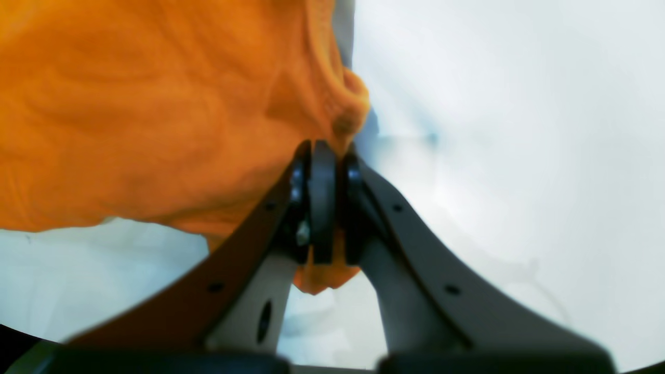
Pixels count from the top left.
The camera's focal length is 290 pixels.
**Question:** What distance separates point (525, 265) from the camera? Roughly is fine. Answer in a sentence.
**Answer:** The scene depth at point (525, 265) is 16 cm.

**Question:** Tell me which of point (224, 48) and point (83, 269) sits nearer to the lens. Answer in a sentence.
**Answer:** When point (224, 48) and point (83, 269) are compared by distance to the camera, the closer is point (224, 48).

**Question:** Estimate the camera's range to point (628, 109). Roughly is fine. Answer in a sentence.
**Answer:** Point (628, 109) sits 13 cm from the camera.

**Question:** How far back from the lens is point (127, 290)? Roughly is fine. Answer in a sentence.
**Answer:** The camera is separated from point (127, 290) by 20 cm.

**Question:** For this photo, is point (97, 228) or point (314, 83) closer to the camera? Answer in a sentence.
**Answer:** In the comparison between point (97, 228) and point (314, 83), the closer to the camera is point (314, 83).

